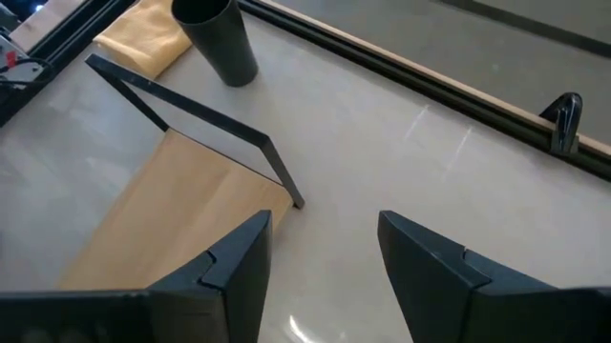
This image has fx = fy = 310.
Query: gripper cam: up or down to line up with the black cup? Reply in plain English.
Result: The gripper, to aim squarely at the black cup, must move in the image up.
Query: Does the black cup lie left or right of the jaws? Reply in plain English.
Result: Aligning the TCP with the black cup requires a shift to the left.
